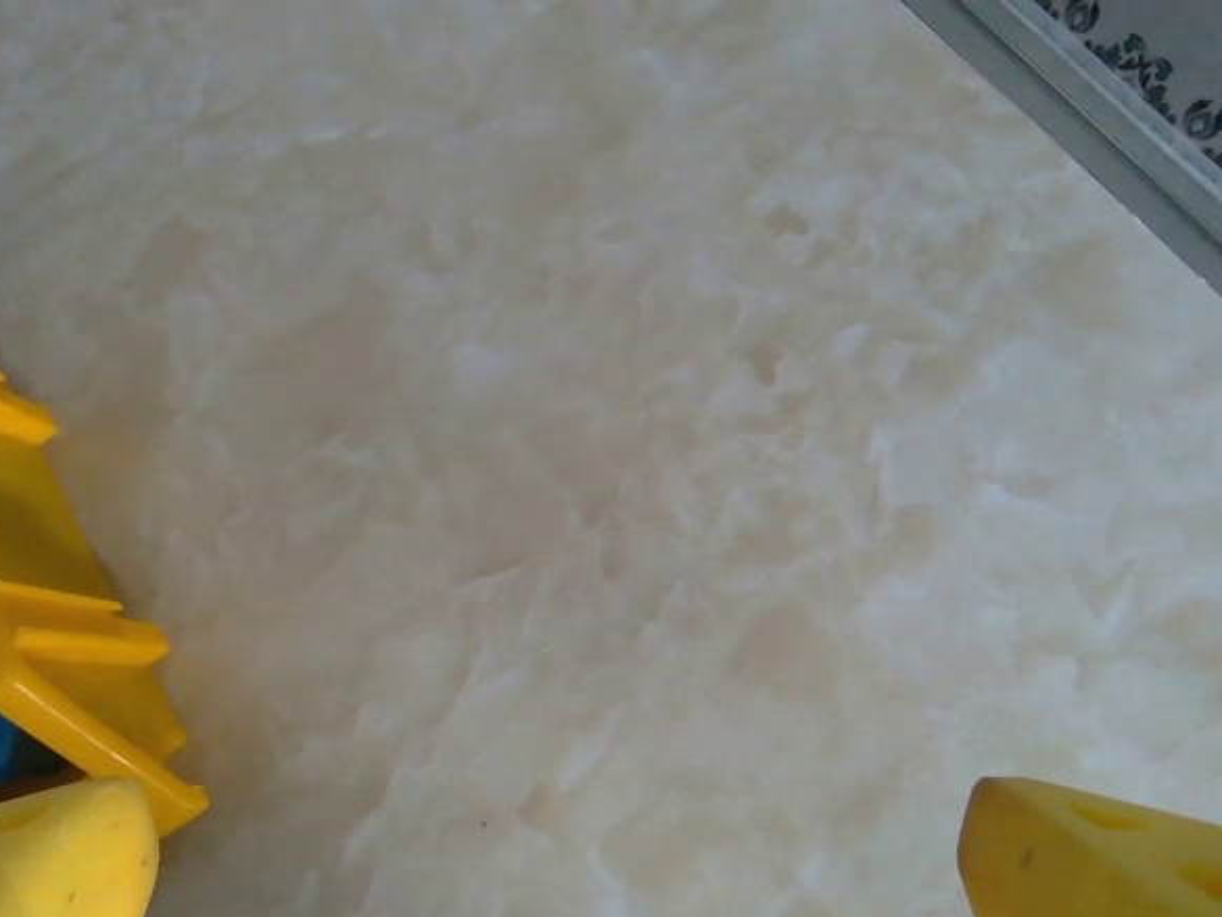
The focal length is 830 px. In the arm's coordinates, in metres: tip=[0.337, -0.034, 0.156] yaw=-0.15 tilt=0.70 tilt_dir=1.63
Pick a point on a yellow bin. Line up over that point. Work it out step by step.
Yellow bin: at (11, 585)
Going straight down, the gripper lands at: (642, 747)
Offset right in the image ≈ -0.148 m
Offset up in the image ≈ 0.040 m
Image right, in the arm's axes = (cos(yaw), sin(yaw)) = (cos(-0.15), sin(-0.15)) = (0.989, -0.149)
Image up, in the arm's axes = (-sin(yaw), cos(yaw)) = (0.149, 0.989)
Move = offset right * image right + offset up * image up = -0.148 * (0.989, -0.149) + 0.040 * (0.149, 0.989) = (-0.140, 0.062) m
Goal = tip + move = (0.337, -0.034) + (-0.140, 0.062) = (0.197, 0.028) m
Length of the move = sqrt((-0.140)^2 + 0.062^2) = 0.153 m
Lined up to begin with (within 0.02 m)? 0.153 >= 0.02, so no
